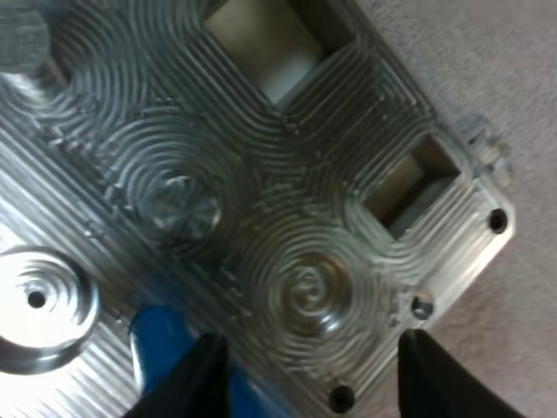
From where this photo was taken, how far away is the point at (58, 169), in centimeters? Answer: 16.4 centimeters.
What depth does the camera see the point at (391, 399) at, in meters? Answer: It's 0.270 meters away.
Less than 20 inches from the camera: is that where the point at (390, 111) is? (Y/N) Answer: Y.
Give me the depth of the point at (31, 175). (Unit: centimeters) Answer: The camera is 16.2 centimeters from the point at (31, 175).
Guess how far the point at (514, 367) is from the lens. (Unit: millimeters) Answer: Close to 294 millimeters.
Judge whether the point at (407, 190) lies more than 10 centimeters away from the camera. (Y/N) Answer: Y.
